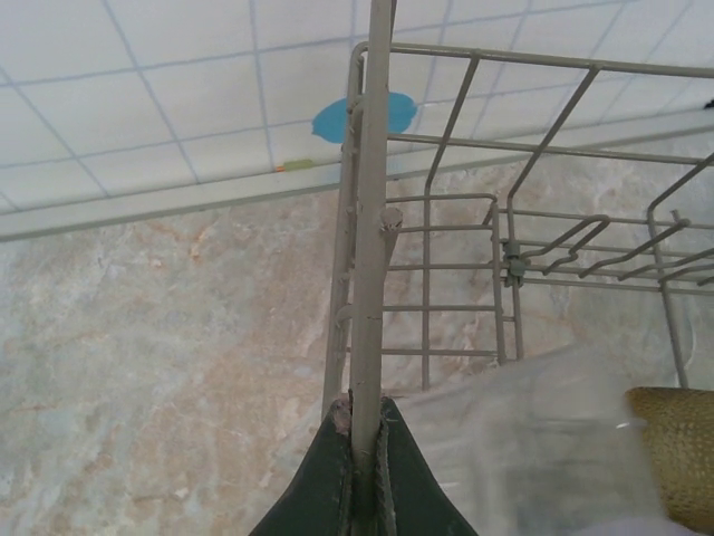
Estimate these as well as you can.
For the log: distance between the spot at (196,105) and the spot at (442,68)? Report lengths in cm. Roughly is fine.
Approximately 19 cm.
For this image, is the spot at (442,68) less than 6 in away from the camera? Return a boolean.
False
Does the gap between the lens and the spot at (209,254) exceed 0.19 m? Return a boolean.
True
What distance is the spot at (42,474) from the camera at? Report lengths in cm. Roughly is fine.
Approximately 28 cm.
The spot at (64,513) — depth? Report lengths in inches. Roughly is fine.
11 in, roughly.
